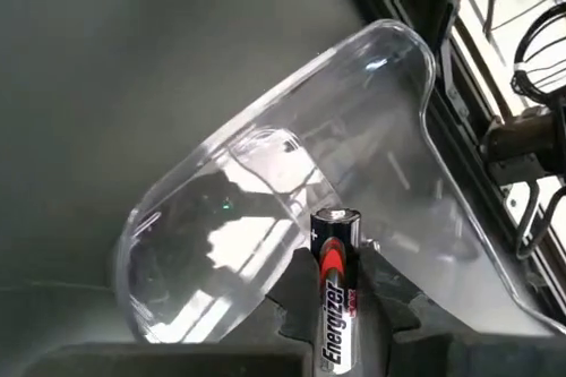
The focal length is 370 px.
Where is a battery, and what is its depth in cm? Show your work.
Location: (334, 221)
Endpoints: (335, 208), (335, 374)
Size in pixels = 374 - 208 = 166 px
Real size ≈ 4.8 cm
Depth = focal length × real size / size in pixels = 370 × 4.8 / 166 = 10.7 cm
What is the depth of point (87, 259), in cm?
18.3
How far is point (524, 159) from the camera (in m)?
0.338
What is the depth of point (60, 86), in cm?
18.9
